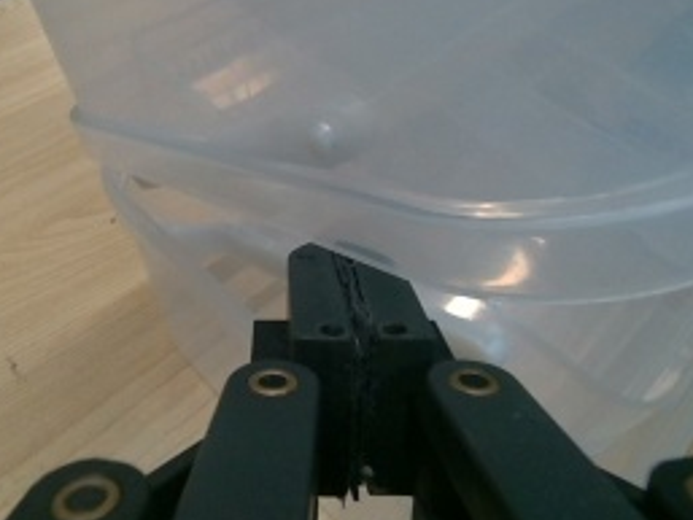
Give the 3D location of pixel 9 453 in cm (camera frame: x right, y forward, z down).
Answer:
(-13.7, 22.3, 7.9)

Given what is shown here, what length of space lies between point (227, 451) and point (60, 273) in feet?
0.829

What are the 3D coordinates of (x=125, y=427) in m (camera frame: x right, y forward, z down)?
(-0.093, 0.236, 0.070)

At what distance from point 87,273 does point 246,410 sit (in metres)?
0.242

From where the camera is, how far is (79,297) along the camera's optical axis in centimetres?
27.0

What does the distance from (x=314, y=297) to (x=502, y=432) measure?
38 millimetres

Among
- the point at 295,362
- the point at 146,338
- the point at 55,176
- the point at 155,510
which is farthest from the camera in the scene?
the point at 55,176

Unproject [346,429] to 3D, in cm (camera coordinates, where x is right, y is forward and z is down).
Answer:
(0.0, 8.3, 2.4)

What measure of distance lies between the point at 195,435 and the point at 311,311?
0.172 metres

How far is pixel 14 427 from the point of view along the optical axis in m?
0.230

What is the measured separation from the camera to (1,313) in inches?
10.22

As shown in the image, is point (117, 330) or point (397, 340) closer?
point (397, 340)

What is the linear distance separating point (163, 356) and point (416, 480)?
0.198 m

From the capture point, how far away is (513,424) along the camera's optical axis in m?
0.067

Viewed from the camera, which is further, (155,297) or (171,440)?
(155,297)

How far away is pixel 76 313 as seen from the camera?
26.4cm

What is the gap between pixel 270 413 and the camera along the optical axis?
0.222 feet

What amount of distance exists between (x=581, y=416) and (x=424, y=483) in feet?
0.685

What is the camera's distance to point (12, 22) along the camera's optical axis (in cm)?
40.1

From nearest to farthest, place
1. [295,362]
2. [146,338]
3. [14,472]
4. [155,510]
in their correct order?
[155,510] < [295,362] < [14,472] < [146,338]

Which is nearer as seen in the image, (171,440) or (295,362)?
(295,362)

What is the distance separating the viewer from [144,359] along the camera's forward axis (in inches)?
10.04

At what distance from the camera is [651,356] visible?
0.906 feet
